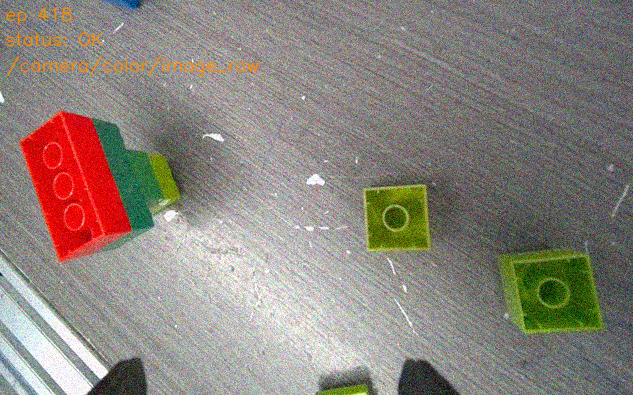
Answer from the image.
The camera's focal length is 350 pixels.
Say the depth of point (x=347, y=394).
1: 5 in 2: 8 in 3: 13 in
2: 8 in
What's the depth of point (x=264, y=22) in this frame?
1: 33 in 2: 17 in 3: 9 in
3: 9 in
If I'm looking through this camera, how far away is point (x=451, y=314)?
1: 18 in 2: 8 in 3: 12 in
2: 8 in
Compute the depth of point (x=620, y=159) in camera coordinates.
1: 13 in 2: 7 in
2: 7 in
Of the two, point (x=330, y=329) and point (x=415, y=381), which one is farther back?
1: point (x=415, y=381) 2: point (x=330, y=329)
2: point (x=330, y=329)
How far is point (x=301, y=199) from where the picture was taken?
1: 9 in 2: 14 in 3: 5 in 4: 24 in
1: 9 in
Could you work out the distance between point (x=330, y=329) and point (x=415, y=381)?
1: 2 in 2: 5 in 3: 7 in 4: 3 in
2: 5 in
